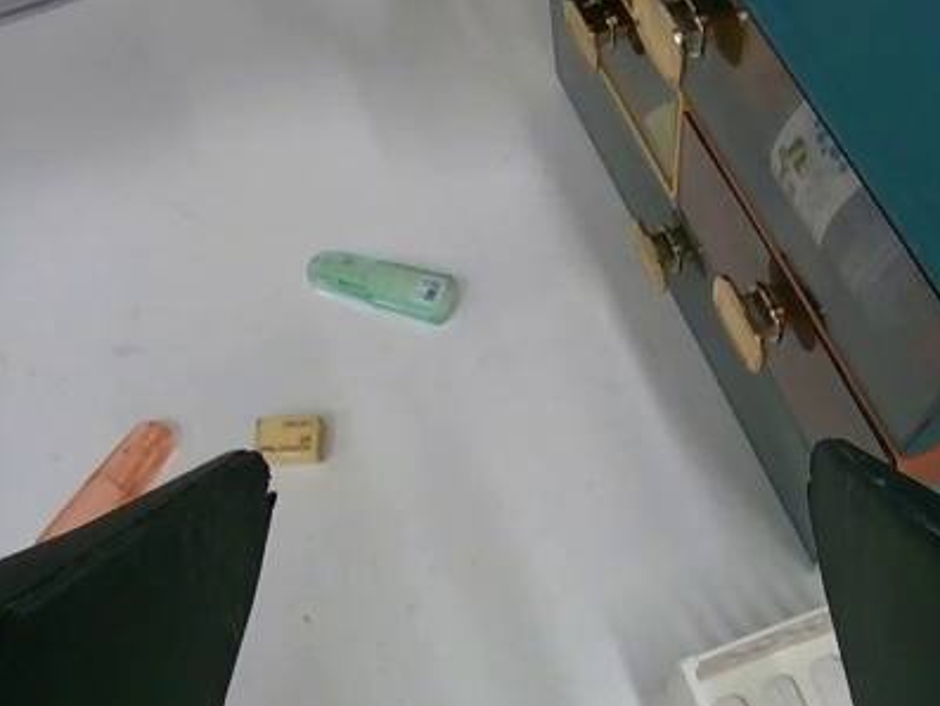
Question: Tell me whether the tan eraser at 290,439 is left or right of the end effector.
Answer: Relative to the gripper, the tan eraser at 290,439 is on the left.

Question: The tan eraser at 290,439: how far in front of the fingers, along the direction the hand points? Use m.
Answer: The along-axis distance from the fingertips to the tan eraser at 290,439 works out to 0.183 metres.

